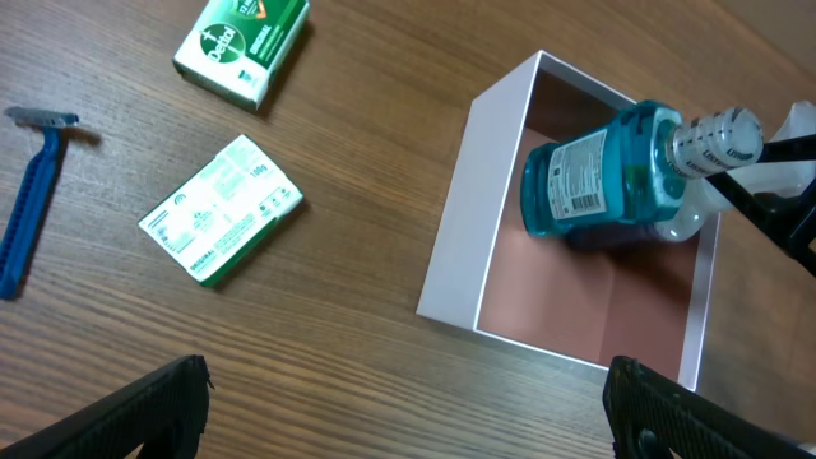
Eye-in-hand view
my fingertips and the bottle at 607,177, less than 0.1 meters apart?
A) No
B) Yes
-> A
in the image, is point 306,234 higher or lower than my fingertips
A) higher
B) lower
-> A
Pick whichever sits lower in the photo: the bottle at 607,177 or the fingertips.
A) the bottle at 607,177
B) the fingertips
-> B
